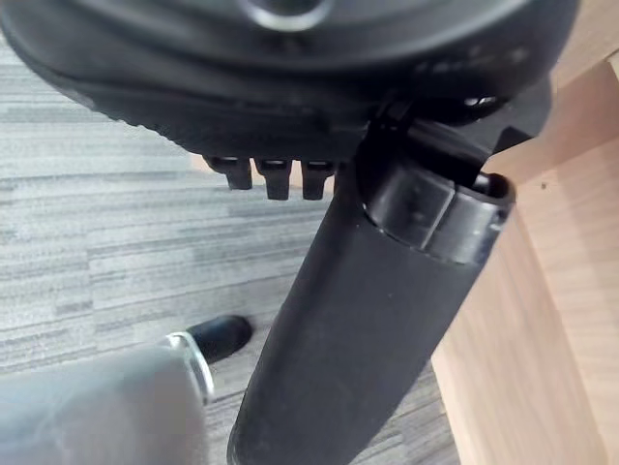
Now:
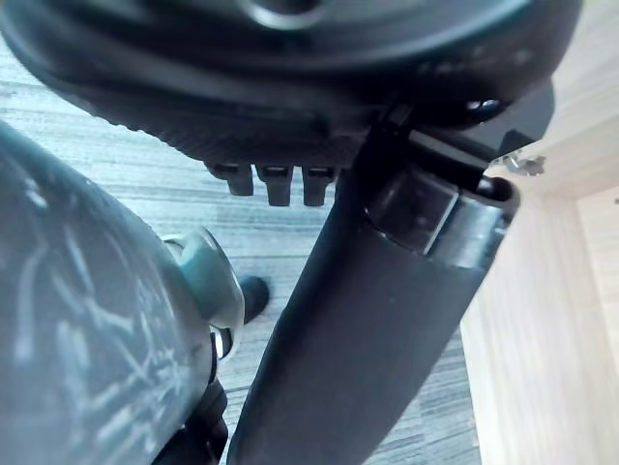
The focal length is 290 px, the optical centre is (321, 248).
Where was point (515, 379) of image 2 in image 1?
[467, 353]
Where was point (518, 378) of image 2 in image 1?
[470, 352]
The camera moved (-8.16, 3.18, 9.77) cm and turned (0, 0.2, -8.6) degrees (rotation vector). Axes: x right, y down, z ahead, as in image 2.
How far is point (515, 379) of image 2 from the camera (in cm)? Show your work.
In image 1: (467, 353)
Lens distortion: small
Corrected for the turn = (467, 353) rotated by (0, -0.2, 8.6) degrees = (448, 373)
Shift in x = 448 - 515 = -67 px
Pixels from centre = 448 - 321 = 127 px
Depth = (focal length * move right - pixels from centre * move ahead) / shift = (290 * (-8.16) - 127 * 9.77) / (-67) = (-2366.4 - 1240.79) / (-67) = -3607.19 / (-67) = 53.8 cm
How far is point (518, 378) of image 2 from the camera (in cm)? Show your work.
In image 1: (470, 352)
Lens distortion: small
Corrected for the turn = (470, 352) rotated by (0, -0.2, 8.6) degrees = (452, 373)
Shift in x = 452 - 518 = -66 px
Pixels from centre = 452 - 321 = 131 px
Depth = (focal length * move right - pixels from centre * move ahead) / shift = (290 * (-8.16) - 131 * 9.77) / (-66) = (-2366.4 - 1279.87) / (-66) = -3646.27 / (-66) = 55.2 cm
